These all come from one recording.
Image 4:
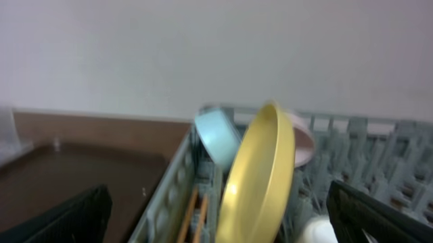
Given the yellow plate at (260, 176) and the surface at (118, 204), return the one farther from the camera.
the surface at (118, 204)
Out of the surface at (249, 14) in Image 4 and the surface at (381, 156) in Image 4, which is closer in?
the surface at (381, 156) in Image 4
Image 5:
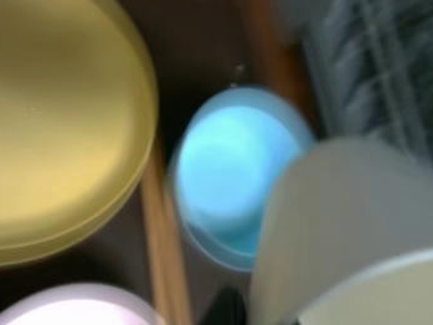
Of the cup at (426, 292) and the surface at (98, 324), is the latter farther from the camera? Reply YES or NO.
YES
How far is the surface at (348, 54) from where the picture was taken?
roughly 34.5 cm
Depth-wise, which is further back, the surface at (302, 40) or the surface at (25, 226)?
the surface at (302, 40)
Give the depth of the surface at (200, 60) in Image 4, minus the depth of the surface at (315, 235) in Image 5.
49.8 cm
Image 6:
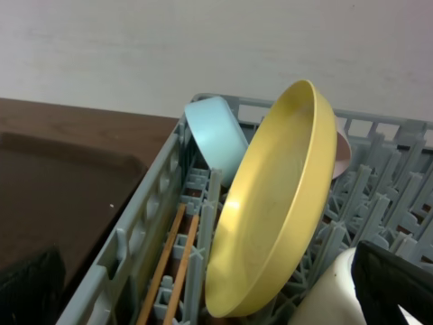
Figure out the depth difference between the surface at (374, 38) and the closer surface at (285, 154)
roughly 25.1 cm
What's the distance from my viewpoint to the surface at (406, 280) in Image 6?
roughly 7.4 cm
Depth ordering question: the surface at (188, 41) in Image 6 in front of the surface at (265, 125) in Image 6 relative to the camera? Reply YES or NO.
NO
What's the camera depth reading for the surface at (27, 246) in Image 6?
roughly 29.7 cm
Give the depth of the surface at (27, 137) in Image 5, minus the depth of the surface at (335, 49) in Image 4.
-28.6 cm
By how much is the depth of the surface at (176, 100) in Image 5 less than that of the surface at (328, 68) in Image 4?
24.3 cm
